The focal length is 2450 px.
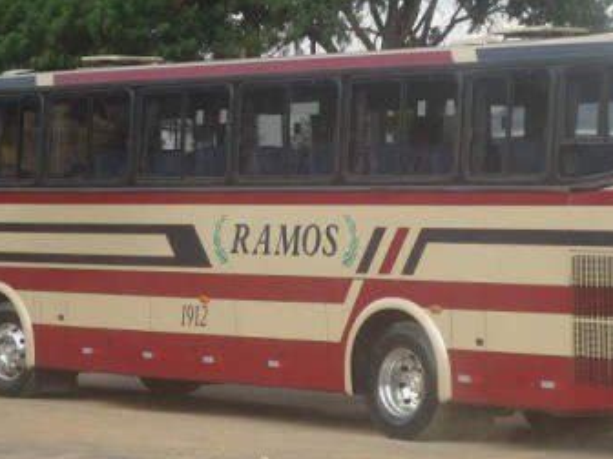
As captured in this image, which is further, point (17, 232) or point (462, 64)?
point (17, 232)

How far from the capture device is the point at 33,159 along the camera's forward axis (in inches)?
922

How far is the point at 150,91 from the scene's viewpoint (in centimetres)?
2220

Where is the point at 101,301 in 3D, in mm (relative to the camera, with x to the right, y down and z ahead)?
(-1893, 664, 22676)

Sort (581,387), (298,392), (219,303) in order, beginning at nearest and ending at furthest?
(581,387), (219,303), (298,392)

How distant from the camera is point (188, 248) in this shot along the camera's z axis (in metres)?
21.7

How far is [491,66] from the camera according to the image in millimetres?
19033

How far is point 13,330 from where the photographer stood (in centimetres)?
2377

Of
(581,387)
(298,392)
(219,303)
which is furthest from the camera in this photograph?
(298,392)

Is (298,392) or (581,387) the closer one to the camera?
(581,387)

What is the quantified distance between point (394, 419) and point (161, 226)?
3.49 metres

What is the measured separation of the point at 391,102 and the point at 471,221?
140 cm

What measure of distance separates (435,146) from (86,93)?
4754mm

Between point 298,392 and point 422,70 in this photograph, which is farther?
point 298,392

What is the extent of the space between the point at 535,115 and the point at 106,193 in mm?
5320

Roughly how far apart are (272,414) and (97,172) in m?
2.76

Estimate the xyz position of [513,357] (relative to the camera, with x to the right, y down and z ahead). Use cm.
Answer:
(157, 98, 1857)

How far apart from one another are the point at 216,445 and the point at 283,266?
2.54 meters

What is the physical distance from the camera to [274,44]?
4524 centimetres

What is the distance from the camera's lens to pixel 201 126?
21.7 m

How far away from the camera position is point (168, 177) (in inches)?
864

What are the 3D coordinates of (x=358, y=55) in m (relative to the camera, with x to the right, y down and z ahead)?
(0.43, -1.43, 20.17)

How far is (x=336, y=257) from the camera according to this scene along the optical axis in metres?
20.2
